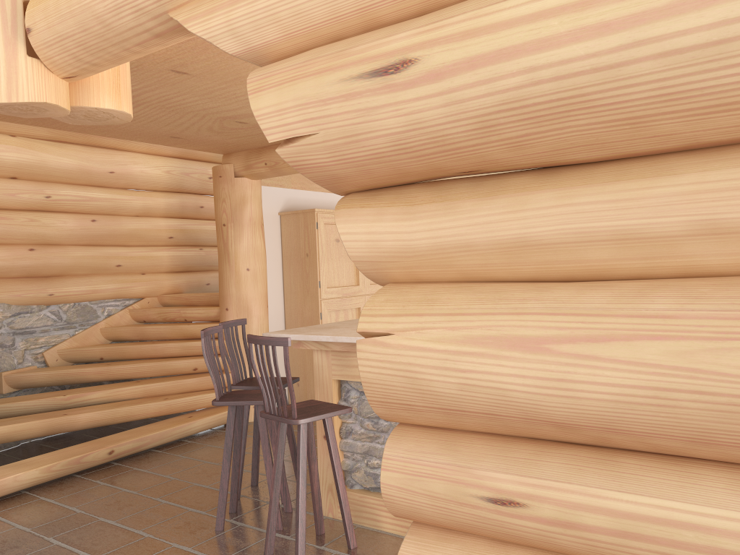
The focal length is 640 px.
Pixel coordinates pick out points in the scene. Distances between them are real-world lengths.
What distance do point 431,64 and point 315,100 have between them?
0.42 m

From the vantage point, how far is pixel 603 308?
5.24 ft

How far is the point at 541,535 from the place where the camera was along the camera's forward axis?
1.70 meters

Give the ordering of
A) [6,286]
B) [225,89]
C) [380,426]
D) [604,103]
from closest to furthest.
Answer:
[604,103], [380,426], [225,89], [6,286]

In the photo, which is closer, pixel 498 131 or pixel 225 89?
pixel 498 131

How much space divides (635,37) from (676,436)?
93cm

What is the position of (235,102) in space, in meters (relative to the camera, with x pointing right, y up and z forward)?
(-1.07, 1.39, 5.08)

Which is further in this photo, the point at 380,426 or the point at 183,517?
the point at 183,517

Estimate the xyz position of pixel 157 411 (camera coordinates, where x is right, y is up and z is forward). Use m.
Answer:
(-2.15, -1.35, 6.47)

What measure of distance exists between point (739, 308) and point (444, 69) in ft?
3.11

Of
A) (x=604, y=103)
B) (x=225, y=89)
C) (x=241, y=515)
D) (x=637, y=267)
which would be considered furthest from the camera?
(x=225, y=89)

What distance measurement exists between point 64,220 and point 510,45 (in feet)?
21.3

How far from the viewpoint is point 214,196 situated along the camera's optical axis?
7330mm

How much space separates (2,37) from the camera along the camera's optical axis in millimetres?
3222

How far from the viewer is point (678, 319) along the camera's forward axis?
148 cm

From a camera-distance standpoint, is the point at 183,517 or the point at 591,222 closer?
the point at 591,222

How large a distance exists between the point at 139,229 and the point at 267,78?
6.03 meters

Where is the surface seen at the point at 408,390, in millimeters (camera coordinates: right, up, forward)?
(115, -336, 1906)

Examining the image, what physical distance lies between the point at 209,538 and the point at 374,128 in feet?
10.5

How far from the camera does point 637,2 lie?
145 centimetres

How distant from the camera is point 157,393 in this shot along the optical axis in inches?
266

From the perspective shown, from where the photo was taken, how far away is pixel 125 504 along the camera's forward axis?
4772mm

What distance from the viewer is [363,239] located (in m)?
2.10
